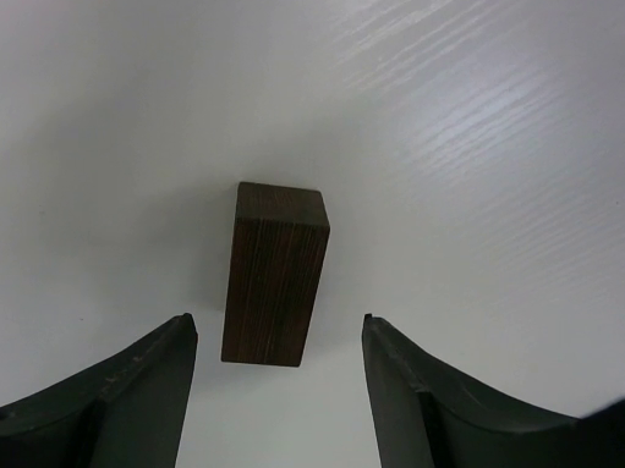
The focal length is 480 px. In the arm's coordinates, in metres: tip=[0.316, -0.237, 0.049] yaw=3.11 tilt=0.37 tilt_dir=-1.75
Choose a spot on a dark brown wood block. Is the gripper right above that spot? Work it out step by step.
Dark brown wood block: at (281, 225)
Spot straight below the gripper: (275, 301)
Offset right in the picture ≈ 0.003 m
Offset up in the picture ≈ 0.028 m
Picture right, in the arm's axes = (cos(yaw), sin(yaw)) = (cos(3.11), sin(3.11)) = (-1.000, 0.032)
Picture up, in the arm's axes = (-sin(yaw), cos(yaw)) = (-0.032, -1.000)
Move = offset right * picture right + offset up * picture up = 0.003 * (-1.000, 0.032) + 0.028 * (-0.032, -1.000) = (-0.004, -0.028) m
Goal = tip + move = (0.316, -0.237) + (-0.004, -0.028) = (0.312, -0.265) m
Distance to move = sqrt((-0.004)^2 + (-0.028)^2) = 0.028 m
Lined up (within 0.02 m)? 0.028 >= 0.02, so no
